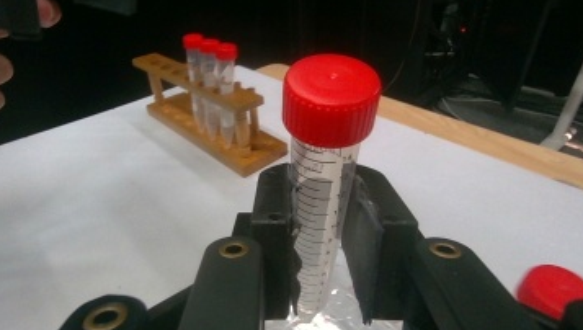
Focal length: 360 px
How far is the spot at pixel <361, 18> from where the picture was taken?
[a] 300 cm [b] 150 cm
[b]
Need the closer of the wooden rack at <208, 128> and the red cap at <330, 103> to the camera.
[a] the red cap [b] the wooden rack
[a]
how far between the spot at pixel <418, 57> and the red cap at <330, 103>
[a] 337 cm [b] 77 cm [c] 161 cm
[c]
